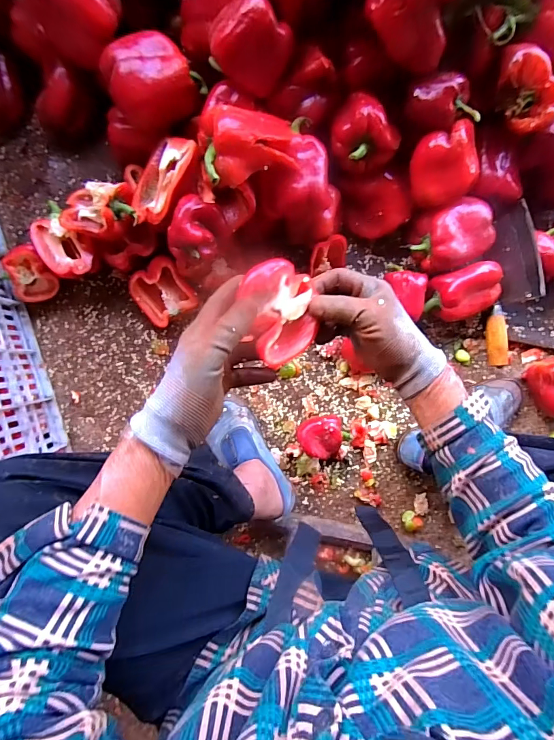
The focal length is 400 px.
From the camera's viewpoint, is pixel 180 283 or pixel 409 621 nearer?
pixel 409 621

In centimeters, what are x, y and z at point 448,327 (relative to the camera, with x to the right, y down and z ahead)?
(29.7, -7.4, 68.9)

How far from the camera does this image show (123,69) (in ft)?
1.605

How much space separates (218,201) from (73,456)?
0.388 meters

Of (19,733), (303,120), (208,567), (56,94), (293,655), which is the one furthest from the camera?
(56,94)

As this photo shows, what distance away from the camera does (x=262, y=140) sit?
18.77 inches

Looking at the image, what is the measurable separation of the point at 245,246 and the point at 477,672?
24.02 inches

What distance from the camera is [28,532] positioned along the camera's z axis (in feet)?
0.962

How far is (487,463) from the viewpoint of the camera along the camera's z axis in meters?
0.354

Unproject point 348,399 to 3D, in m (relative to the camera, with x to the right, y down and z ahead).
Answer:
(0.125, 0.052, 0.695)

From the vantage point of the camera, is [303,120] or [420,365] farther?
[303,120]

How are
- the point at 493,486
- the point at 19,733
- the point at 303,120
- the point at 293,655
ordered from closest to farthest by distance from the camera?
1. the point at 19,733
2. the point at 293,655
3. the point at 493,486
4. the point at 303,120

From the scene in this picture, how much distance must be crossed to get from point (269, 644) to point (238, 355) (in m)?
0.247

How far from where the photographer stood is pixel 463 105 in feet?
1.768

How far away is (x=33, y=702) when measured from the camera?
0.788ft

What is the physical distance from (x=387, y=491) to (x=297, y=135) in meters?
0.574

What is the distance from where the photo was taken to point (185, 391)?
11.79 inches

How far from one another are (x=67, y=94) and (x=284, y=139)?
0.338 m

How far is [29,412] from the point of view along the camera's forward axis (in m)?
0.595

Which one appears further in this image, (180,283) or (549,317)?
(549,317)

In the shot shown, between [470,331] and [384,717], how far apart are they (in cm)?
60.7

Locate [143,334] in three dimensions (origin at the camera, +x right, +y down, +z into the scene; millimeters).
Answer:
(-228, -60, 679)

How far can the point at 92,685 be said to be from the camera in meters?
0.283
